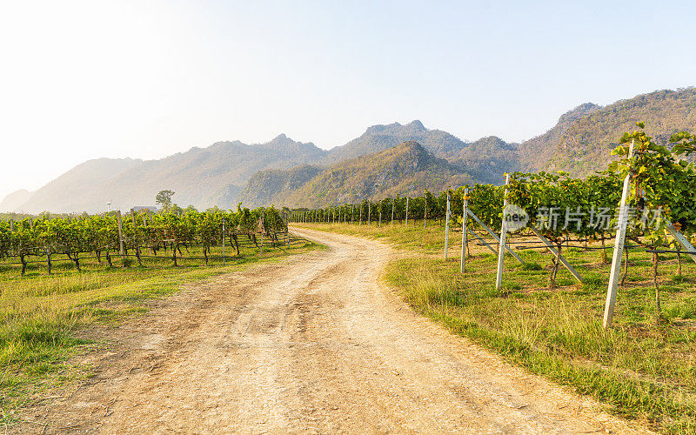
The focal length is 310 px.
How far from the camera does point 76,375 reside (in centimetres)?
455

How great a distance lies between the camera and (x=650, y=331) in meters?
5.81

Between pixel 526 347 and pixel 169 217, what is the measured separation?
25859 millimetres

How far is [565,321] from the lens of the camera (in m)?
6.02

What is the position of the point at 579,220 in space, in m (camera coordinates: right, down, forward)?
(7.39, 0.10, 9.98)

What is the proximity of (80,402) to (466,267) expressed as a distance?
1235cm

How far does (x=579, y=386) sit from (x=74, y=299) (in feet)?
38.7

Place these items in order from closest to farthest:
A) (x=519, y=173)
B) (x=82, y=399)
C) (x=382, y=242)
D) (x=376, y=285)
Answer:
(x=82, y=399) < (x=519, y=173) < (x=376, y=285) < (x=382, y=242)

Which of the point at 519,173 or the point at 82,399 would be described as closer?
the point at 82,399

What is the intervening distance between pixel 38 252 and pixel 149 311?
13.7 meters

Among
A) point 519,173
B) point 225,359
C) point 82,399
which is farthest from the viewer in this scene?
point 519,173

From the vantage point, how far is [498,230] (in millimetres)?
15906

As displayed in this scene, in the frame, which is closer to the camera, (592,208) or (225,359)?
(225,359)

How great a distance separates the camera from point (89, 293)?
10.1m

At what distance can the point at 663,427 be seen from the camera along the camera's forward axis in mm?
3344

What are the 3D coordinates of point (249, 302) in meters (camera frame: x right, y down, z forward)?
(-2.88, 2.47, 9.12)

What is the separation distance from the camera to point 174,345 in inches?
233

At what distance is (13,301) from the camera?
9008mm

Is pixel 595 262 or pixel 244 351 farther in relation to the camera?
pixel 595 262

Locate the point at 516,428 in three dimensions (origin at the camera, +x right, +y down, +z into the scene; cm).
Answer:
(185, 232, 345)

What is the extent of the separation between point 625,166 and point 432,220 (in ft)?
117

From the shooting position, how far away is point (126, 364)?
16.5 feet

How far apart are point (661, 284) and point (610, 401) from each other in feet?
24.8
